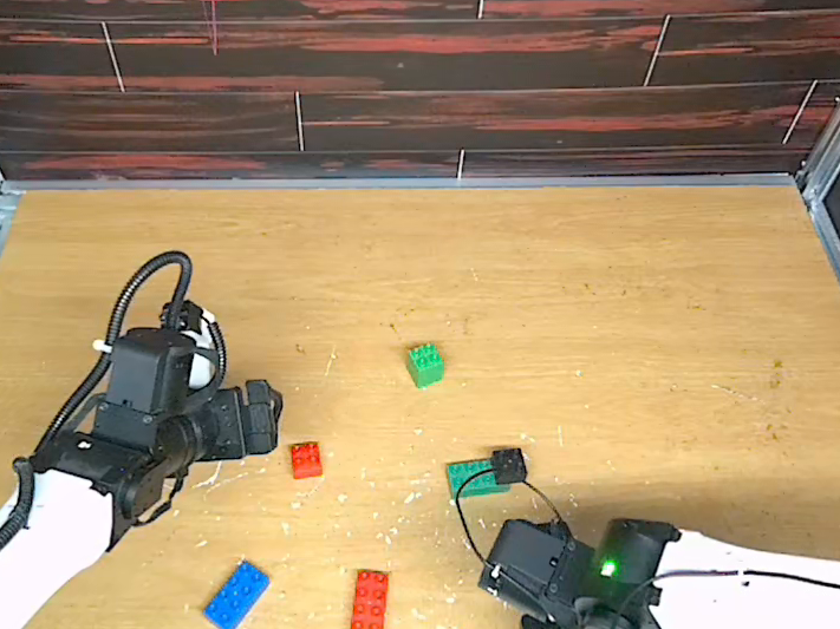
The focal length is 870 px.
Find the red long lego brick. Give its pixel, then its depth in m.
(369, 594), 0.856 m
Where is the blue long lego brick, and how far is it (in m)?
(241, 591), 0.848 m
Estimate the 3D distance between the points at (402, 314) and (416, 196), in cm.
20.8
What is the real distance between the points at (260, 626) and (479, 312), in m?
0.454
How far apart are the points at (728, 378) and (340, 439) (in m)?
0.465
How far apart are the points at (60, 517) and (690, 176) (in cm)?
96.0
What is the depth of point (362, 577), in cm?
86.4
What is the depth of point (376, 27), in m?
1.039
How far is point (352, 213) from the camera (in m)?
1.201
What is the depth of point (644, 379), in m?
1.026
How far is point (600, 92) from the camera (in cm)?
112.8
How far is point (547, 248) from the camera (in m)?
1.164
